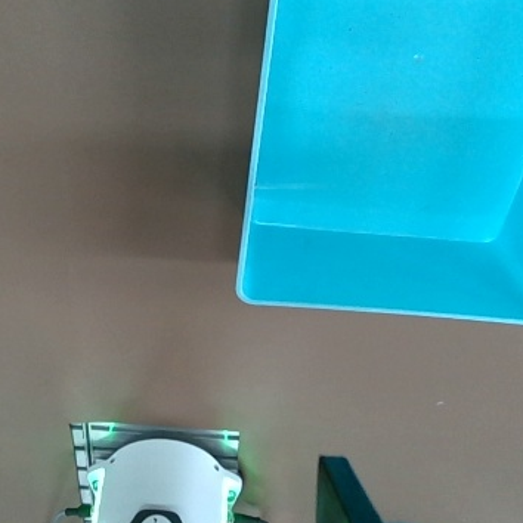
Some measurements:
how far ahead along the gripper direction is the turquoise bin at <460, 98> Something like 28.2 centimeters.
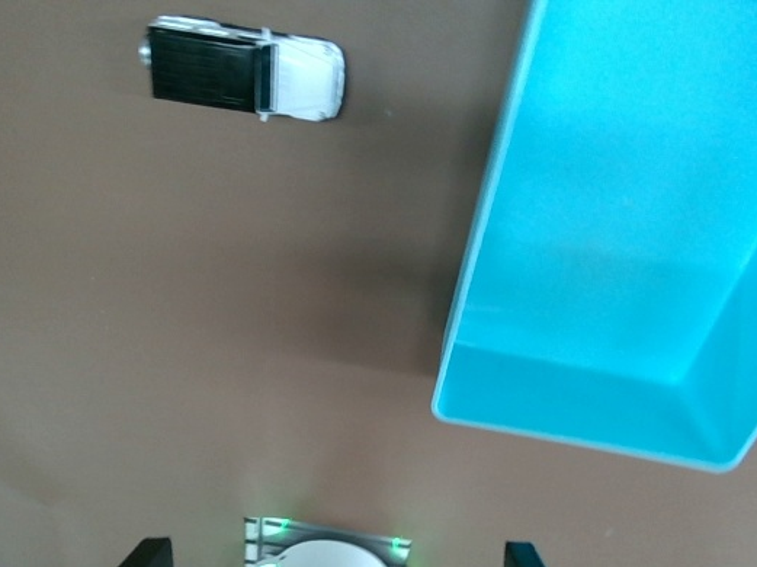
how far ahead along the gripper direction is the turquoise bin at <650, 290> Something like 30.5 centimeters.
